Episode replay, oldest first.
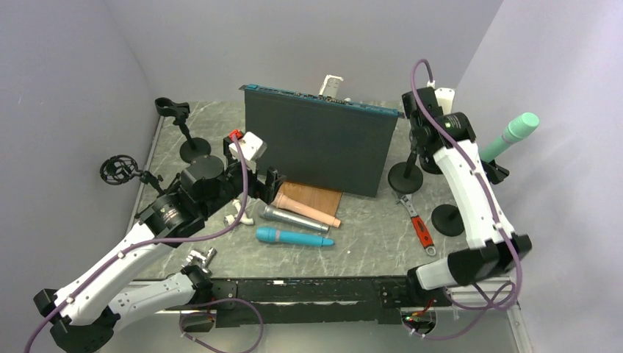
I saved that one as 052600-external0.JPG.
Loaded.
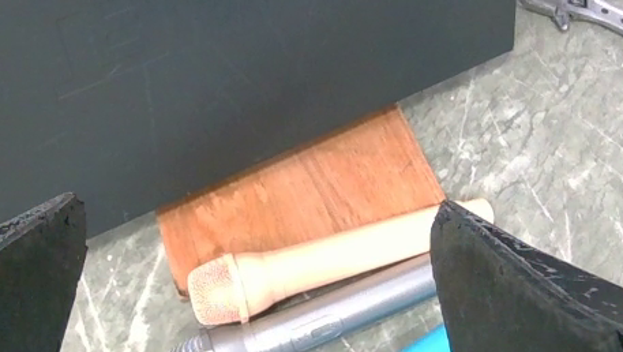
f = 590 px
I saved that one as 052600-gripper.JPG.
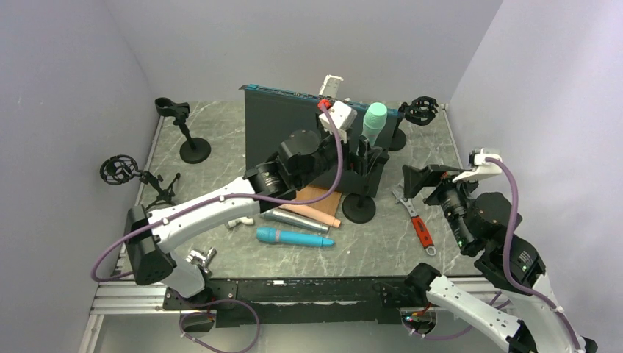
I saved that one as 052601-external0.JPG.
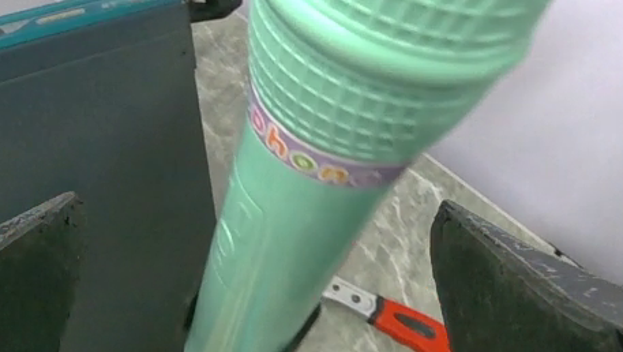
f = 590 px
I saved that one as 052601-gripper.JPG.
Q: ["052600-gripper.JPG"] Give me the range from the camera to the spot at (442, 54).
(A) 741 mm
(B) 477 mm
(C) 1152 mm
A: B
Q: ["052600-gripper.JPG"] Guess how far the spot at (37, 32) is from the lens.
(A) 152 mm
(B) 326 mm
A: B
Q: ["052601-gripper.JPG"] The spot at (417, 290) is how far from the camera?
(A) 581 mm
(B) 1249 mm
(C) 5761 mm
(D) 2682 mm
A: A
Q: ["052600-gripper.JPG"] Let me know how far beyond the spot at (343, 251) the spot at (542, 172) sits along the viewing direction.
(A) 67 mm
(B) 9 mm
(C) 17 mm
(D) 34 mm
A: A
